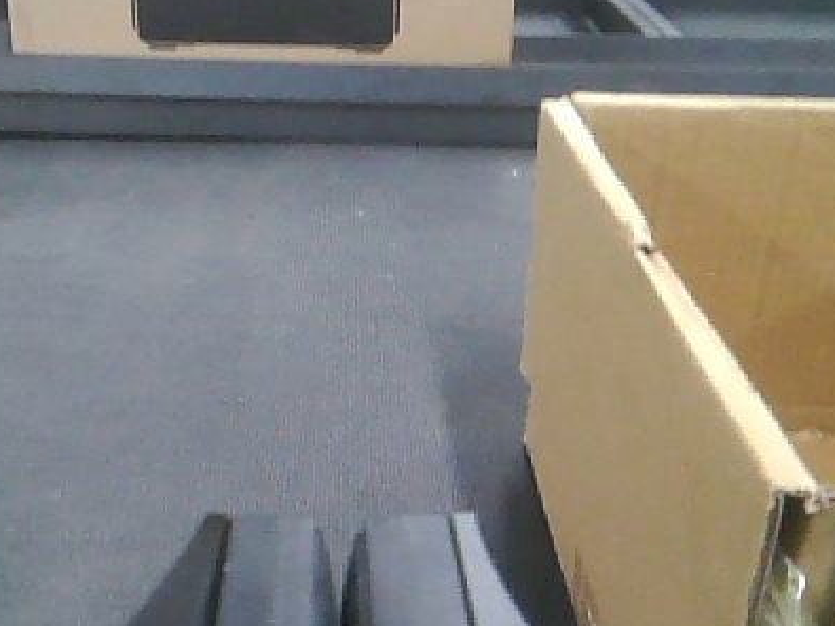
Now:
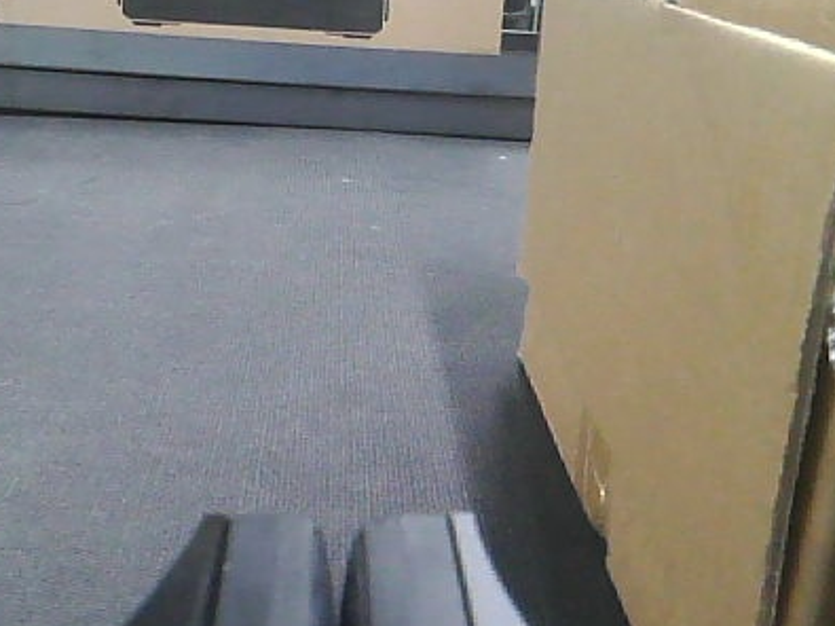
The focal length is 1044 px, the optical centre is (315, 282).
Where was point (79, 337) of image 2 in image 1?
[117, 432]
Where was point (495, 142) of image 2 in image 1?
[508, 151]
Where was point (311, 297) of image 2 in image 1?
[330, 368]
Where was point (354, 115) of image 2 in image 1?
[368, 128]
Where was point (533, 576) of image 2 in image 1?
out of view
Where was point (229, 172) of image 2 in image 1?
[249, 206]
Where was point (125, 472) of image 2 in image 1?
hidden
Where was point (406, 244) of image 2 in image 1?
[420, 293]
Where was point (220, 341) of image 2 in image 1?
[247, 430]
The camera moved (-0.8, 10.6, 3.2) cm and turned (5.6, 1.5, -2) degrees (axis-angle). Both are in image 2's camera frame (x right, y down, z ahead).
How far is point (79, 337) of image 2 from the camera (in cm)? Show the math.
Match in image 1: (117, 432)
Lens distortion: small
Corrected for the turn = (117, 432) rotated by (-5.6, -1.5, 2) degrees = (77, 531)
Disparity in y = 531 − 337 = 194 px
Pixels from centre = 531 − 282 = 249 px
Depth = (focal length × move down − pixels from centre × move ahead) / disparity = (1044 × 10.6 − 249 × 3.2) / 194 = (11066.4 − 796.8) / 194 = 10269.6 / 194 = 52.9 cm
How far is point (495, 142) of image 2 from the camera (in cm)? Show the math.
Match in image 1: (508, 151)
Lens distortion: small
Corrected for the turn = (508, 151) rotated by (-5.6, -1.5, 2) degrees = (481, 260)
Disparity in y = 260 − 142 = 118 px
Pixels from centre = 260 − 282 = -22 px
Depth = (focal length × move down − pixels from centre × move ahead) / disparity = (1044 × 10.6 − (-22) × 3.2) / 118 = (11066.4 − (-70.4)) / 118 = 11136.8 / 118 = 94.4 cm
